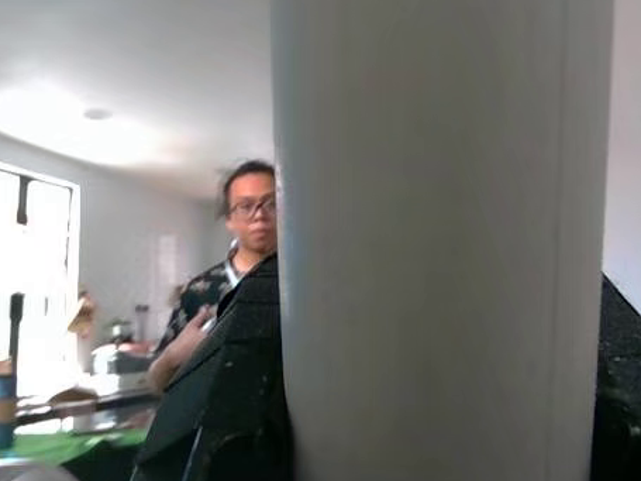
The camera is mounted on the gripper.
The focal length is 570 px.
Q: Tell me which of the point at column 42, row 478 and the point at column 382, row 471 sits nearer to the lens. Tell me briefly.
A: the point at column 382, row 471
Q: Is the gap between the camera and the point at column 461, row 282 smaller than 0.03 metres?
A: no
Q: If I'm looking through this camera, how far away is the point at column 300, row 298? Tell me briefly.
A: About 0.06 metres from the camera.
